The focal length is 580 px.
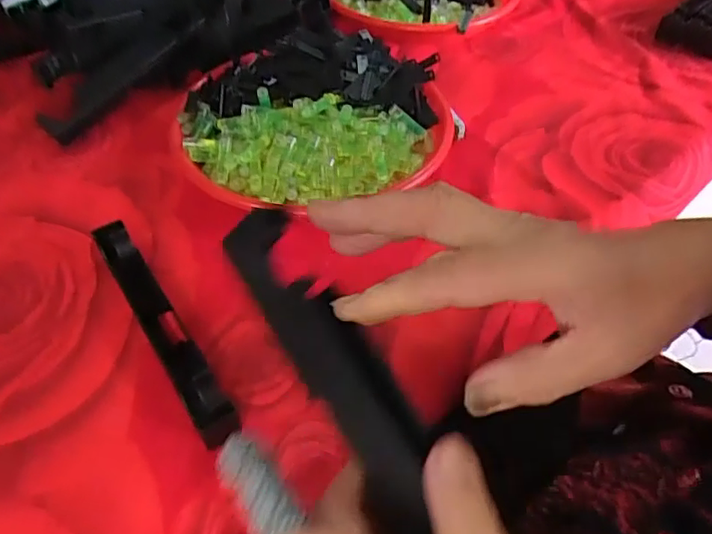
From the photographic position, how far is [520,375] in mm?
232

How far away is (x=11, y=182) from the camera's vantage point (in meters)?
0.519

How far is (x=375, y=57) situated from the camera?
547 mm

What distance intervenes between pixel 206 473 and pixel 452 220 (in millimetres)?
227

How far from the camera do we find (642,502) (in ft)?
0.978

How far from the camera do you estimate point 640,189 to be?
1.707 ft

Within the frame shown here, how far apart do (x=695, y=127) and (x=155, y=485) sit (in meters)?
0.588

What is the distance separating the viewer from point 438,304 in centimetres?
22.8

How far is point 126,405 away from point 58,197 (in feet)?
0.745

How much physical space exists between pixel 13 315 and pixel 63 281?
42 mm

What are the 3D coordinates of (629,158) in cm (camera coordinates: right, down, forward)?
(26.3, -10.4, 55.5)

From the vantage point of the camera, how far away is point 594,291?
22.3 centimetres

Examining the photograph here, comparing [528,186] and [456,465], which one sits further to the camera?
[528,186]

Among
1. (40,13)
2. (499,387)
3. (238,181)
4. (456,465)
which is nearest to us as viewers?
(456,465)

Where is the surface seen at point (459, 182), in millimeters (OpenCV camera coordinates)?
(90, -73, 502)

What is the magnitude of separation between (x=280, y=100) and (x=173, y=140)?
105mm

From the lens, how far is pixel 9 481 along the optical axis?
1.149 ft

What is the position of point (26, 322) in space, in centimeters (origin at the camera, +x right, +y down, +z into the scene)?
(-24.4, 4.1, 42.7)

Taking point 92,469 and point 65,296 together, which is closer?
point 92,469

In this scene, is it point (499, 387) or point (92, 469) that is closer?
point (499, 387)

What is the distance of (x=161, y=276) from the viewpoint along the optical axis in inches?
17.30

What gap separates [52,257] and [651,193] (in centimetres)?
51.7

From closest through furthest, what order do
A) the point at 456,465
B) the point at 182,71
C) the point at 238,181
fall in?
the point at 456,465 → the point at 238,181 → the point at 182,71
